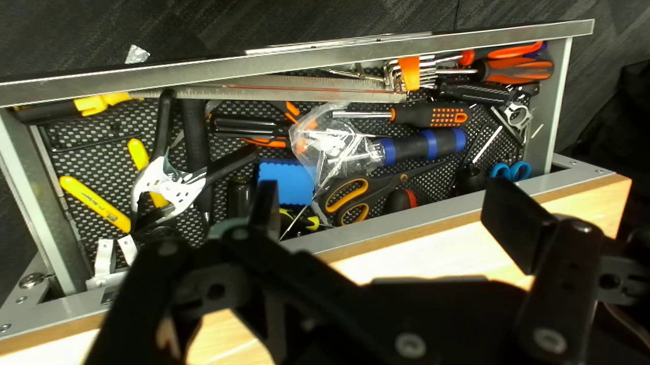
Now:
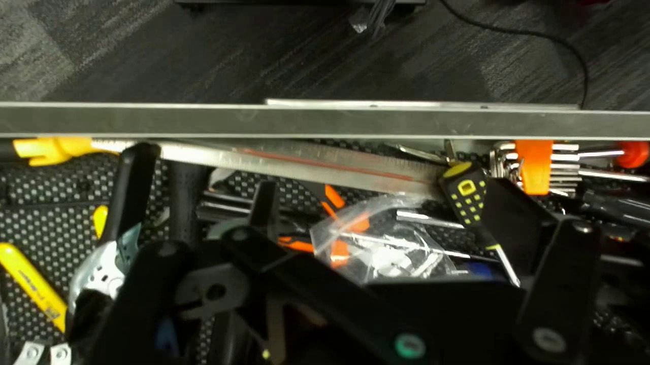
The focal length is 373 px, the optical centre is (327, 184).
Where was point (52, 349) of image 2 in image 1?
[119, 240]
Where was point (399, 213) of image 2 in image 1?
[334, 113]
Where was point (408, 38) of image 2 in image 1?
out of view
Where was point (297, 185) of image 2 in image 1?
[265, 104]
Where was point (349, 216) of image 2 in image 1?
[305, 120]
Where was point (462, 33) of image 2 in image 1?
out of view
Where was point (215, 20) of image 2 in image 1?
out of view
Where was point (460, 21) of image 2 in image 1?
out of view
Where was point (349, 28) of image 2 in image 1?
out of view
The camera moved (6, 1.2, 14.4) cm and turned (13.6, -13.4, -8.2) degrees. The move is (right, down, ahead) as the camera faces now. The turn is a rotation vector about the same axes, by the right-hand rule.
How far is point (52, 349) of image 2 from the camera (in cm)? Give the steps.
Match in image 1: (119, 240)
Lens distortion: small
With the camera's turn undone = (119, 240) rotated by (-13.6, 13.4, 8.2) degrees = (203, 301)
Shift in x = 203 - 52 = 151 px
Pixels from centre = 203 - 327 = -124 px
Depth = (focal length × move right - pixels from centre × move ahead) / shift = (373 × 6 - (-124) × 14.4) / 151 = (2238 - (-1785.6)) / 151 = 4023.6 / 151 = 26.6 cm
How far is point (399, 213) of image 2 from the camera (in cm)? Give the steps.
Match in image 1: (334, 113)
Lens distortion: small
With the camera's turn undone = (334, 113) rotated by (-13.6, 13.4, 8.2) degrees = (427, 210)
Shift in x = 427 - 399 = 28 px
Pixels from centre = 427 - 327 = 100 px
Depth = (focal length × move right - pixels from centre × move ahead) / shift = (373 × 6 - 100 × 14.4) / 28 = (2238 - 1440) / 28 = 798 / 28 = 28.5 cm
